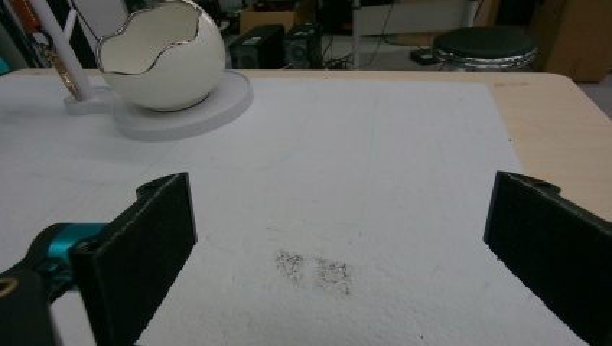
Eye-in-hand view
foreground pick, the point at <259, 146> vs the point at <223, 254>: The point at <223, 254>
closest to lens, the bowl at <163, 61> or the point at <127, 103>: The bowl at <163, 61>
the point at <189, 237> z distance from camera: 9.1cm
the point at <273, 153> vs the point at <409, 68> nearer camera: The point at <273, 153>
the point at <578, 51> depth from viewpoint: 159.2cm
